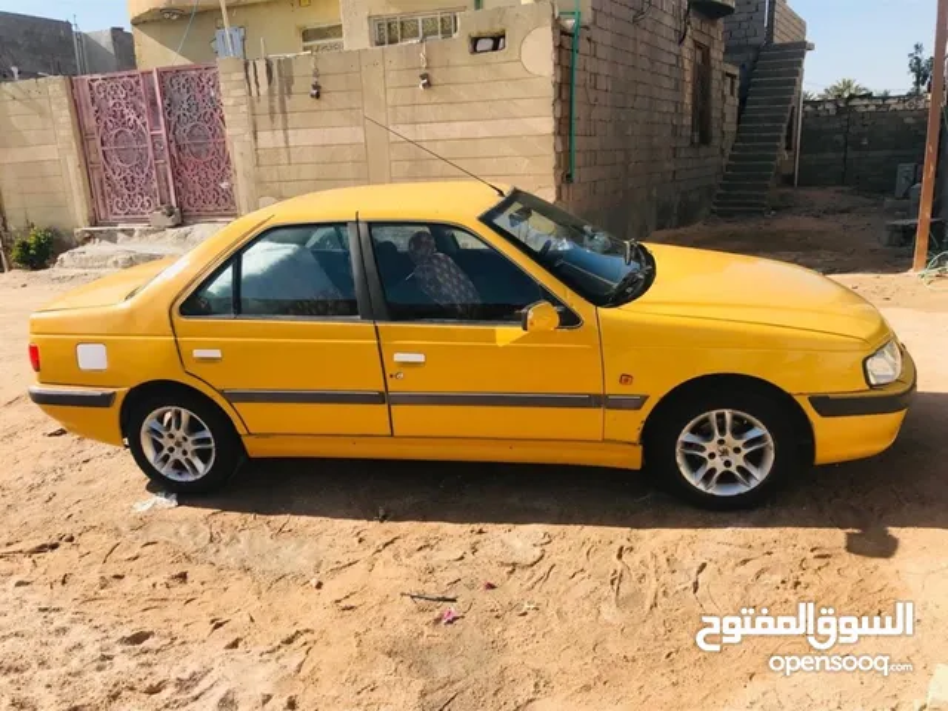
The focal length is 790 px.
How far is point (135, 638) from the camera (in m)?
3.13
